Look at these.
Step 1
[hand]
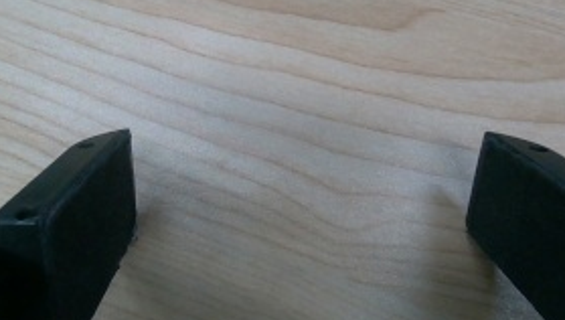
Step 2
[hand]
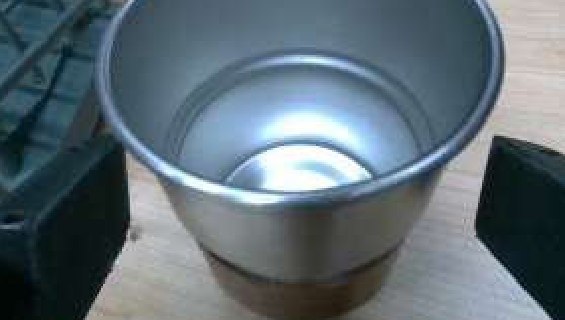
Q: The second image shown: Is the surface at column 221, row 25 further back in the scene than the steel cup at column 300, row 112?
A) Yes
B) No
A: B
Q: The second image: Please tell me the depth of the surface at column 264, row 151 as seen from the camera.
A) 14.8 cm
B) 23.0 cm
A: A
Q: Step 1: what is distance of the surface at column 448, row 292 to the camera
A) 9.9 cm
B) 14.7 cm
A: A
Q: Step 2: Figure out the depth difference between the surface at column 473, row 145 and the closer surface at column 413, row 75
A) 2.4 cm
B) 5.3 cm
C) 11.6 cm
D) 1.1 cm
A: B
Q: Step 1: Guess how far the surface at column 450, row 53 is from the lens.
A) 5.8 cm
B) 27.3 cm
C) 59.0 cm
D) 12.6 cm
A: D
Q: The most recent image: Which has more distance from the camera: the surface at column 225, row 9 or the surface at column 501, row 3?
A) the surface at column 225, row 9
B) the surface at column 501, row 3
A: B
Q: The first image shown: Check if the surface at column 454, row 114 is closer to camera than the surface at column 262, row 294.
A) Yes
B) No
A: B
